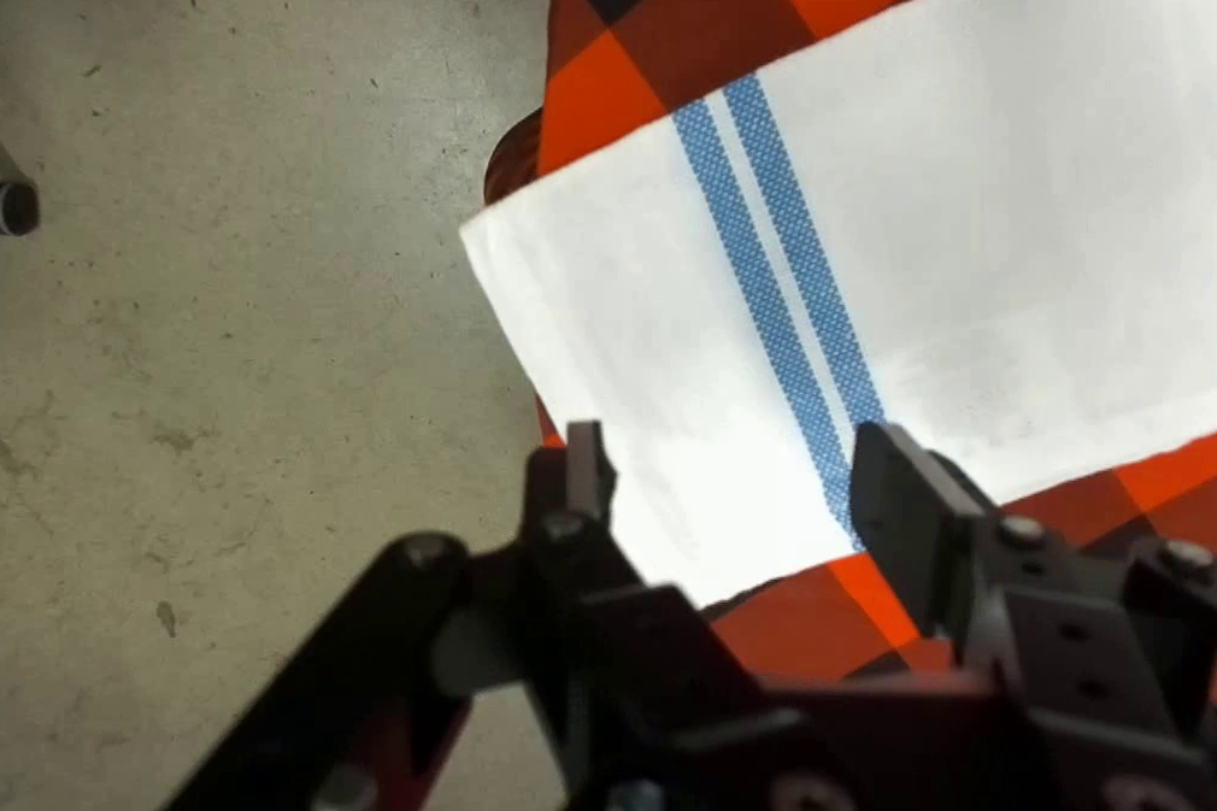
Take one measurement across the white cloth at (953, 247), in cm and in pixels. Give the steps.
Physical span: about 14.3 cm
Edges: (873, 19), (1039, 488)
Apparent span = sqrt((1039 - 873)^2 + (488 - 19)^2) = 498 px
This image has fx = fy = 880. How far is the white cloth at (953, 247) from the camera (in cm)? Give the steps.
Depth = focal length * physical span / apparent span = 880 * 14.3 / 498 = 25.3 cm
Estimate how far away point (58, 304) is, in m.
1.084
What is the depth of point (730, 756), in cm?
7.6
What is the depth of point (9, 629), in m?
1.255
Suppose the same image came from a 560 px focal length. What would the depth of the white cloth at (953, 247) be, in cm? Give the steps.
Depth = focal length * physical span / apparent span = 560 * 14.3 / 498 = 16.1 cm
